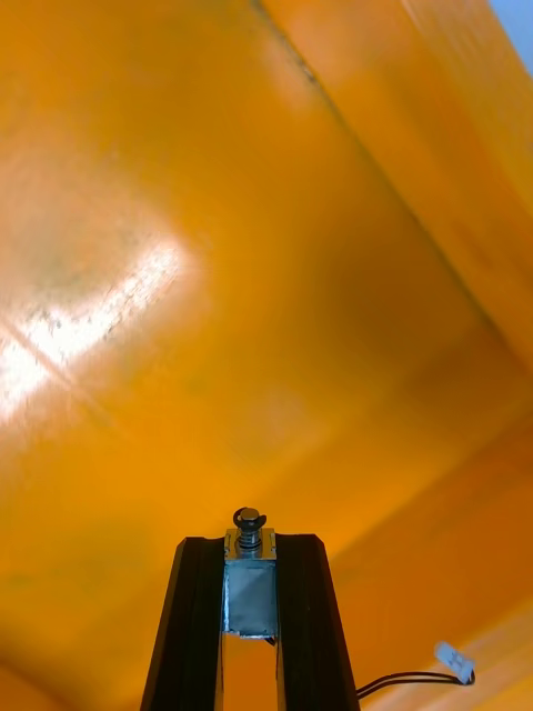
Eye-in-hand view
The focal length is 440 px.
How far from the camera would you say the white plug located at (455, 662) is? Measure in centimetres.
15.4 centimeters
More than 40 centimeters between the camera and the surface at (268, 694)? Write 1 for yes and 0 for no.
0
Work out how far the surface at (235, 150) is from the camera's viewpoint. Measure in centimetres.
16.2 centimeters
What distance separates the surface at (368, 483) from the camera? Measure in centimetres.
20.8 centimeters
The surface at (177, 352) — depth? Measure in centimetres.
18.4 centimeters
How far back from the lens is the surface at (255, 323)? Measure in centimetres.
18.2 centimeters
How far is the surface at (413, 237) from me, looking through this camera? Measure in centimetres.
17.4 centimeters
